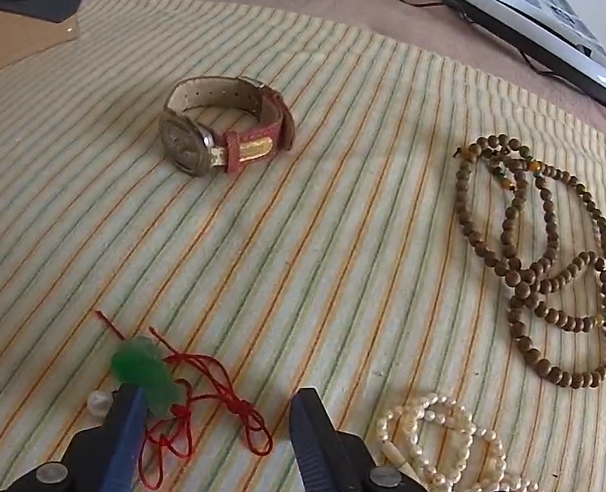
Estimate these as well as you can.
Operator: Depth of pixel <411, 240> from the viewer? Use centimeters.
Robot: The depth is 17.1 centimeters.
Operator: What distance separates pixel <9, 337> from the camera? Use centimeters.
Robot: Approximately 11.7 centimeters.
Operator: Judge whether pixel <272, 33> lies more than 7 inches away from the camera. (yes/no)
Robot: yes
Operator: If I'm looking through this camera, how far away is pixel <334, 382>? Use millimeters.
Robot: It's 131 millimeters away.
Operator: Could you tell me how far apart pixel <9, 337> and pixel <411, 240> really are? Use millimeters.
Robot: It comes to 159 millimeters.
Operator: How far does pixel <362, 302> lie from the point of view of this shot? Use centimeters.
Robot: Depth: 15.0 centimeters.
